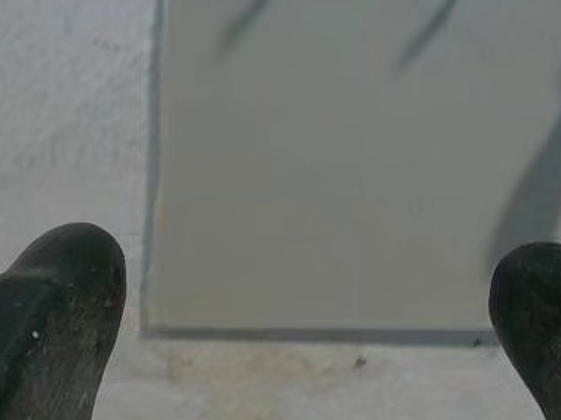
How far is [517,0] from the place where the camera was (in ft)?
0.714

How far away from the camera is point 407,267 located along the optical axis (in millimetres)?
254

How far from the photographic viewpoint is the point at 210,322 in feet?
0.828

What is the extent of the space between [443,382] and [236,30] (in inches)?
7.30

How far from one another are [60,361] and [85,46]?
15.6 cm

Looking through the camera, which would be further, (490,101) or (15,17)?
(490,101)

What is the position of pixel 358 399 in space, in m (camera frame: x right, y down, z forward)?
(0.036, 0.088, 0.282)

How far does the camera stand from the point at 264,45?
21.2 cm

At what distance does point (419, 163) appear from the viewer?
23.7 cm

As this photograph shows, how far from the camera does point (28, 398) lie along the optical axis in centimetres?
6.5

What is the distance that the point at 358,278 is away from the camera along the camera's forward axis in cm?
25.3

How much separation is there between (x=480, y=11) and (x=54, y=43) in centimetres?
14.9

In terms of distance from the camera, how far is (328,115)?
0.224 meters

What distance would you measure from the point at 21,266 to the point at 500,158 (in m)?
0.202

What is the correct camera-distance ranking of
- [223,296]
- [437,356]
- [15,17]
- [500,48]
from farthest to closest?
[437,356] → [223,296] → [500,48] → [15,17]

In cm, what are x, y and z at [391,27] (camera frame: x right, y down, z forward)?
(3.9, -6.5, 21.5)

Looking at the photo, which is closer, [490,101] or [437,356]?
[490,101]

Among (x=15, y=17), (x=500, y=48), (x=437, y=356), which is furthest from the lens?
(x=437, y=356)

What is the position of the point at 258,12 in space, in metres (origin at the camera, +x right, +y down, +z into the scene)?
(-0.007, -0.068, 0.208)

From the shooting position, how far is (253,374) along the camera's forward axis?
26.7 cm

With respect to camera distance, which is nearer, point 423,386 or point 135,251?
point 135,251

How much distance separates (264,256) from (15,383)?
0.182 metres

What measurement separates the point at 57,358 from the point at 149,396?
0.666 ft
